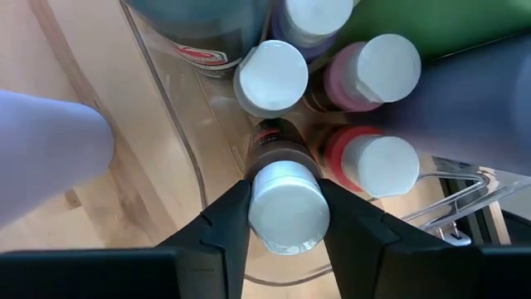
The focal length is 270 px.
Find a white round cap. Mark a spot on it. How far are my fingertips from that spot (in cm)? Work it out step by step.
Where the fingertips would meet: pixel (290, 194), depth ~ 10.9 cm
White round cap: pixel (382, 75), depth ~ 11.0 cm
Forward = object depth - fingertip depth = 11.0 - 10.9 = 0.1 cm
Right of the fingertips ~ 3.8 cm
Down from the fingertips ~ -4.8 cm
Distance = sqrt(forward**2 + right**2 + down**2) = sqrt(0.1**2 + 3.8**2 + (-4.8)**2) = 6.1 cm
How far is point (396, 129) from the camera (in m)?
0.133
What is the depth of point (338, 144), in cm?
13.5
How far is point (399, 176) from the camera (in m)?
0.113
